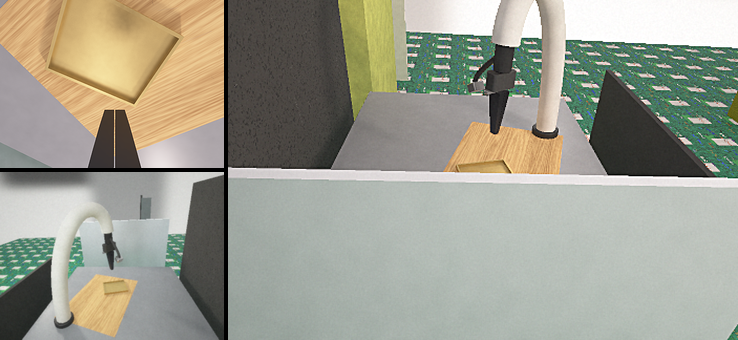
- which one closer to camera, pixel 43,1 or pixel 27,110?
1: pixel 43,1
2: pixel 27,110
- 1
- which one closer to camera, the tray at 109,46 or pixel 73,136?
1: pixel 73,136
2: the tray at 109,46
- 2
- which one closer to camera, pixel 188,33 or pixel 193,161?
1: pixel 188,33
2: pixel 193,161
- 1
